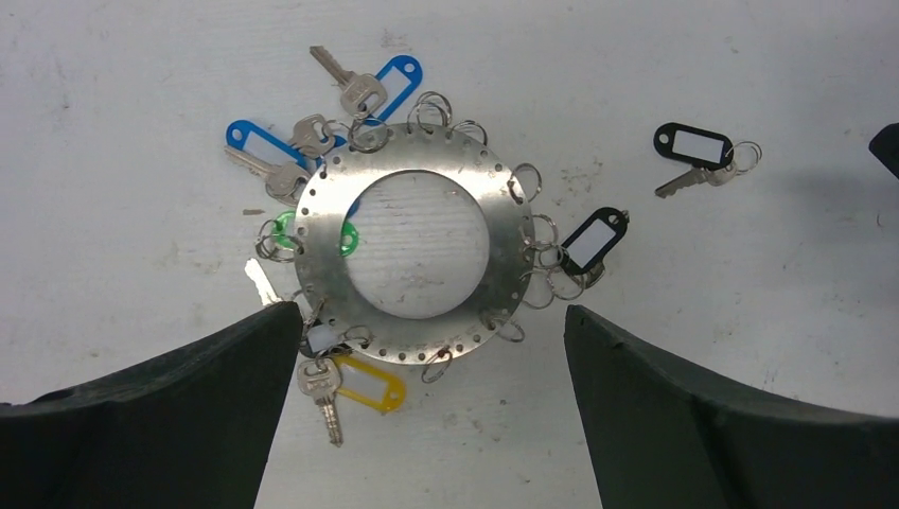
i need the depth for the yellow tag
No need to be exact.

27 centimetres.

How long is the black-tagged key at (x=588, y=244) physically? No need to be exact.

5 centimetres.

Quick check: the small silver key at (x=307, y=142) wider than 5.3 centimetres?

No.

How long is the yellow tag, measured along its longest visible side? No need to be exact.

4 centimetres.

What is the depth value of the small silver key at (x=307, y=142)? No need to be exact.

27 centimetres.

